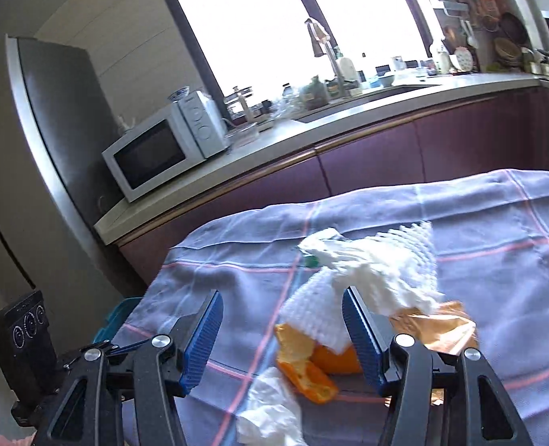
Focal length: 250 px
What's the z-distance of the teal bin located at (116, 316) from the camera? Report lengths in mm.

approximately 517 millimeters

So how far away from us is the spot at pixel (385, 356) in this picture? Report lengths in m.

approximately 0.068 meters

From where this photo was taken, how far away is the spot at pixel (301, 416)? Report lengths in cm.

approximately 15.0 centimeters

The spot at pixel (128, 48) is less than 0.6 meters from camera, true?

nope

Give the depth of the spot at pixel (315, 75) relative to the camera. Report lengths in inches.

approximately 37.9 inches

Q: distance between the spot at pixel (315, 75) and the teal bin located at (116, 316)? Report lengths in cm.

approximately 118.0 centimeters

